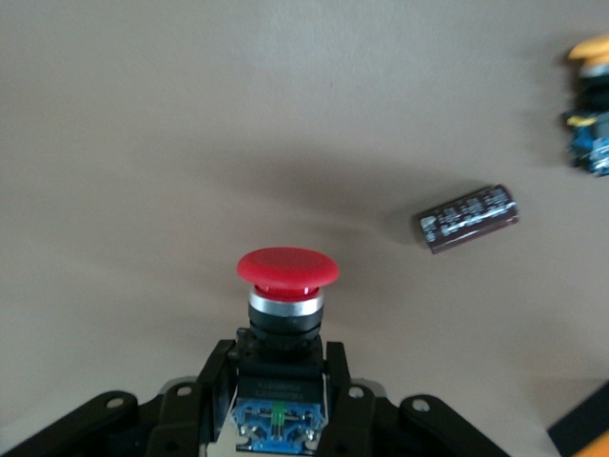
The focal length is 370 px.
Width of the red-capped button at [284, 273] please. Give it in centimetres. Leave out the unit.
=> 4.0
